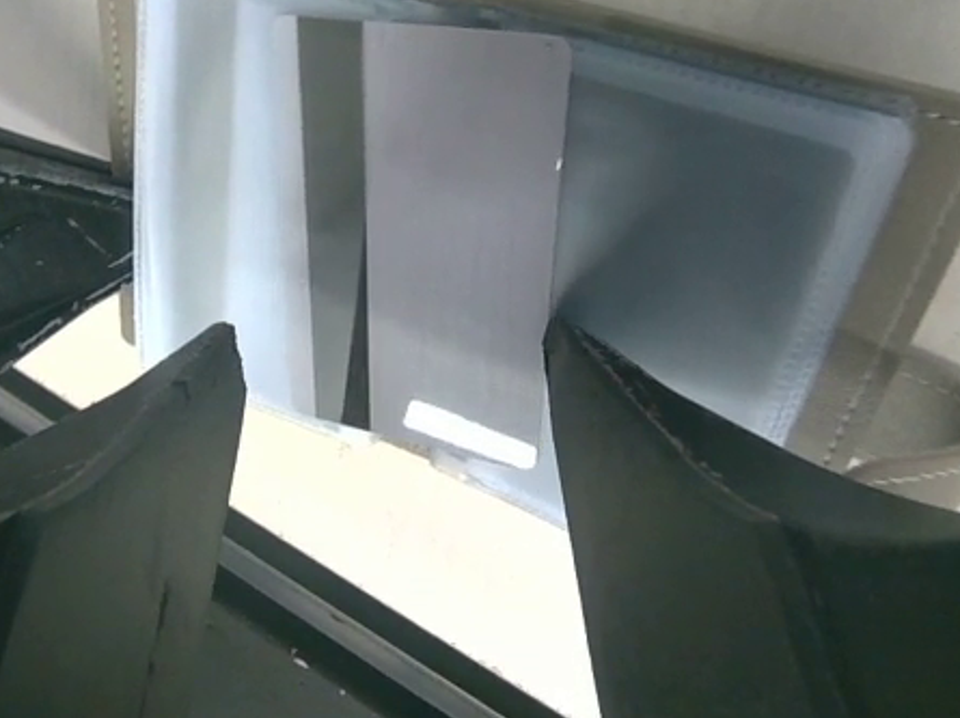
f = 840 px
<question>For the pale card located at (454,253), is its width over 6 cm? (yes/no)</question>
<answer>No.</answer>
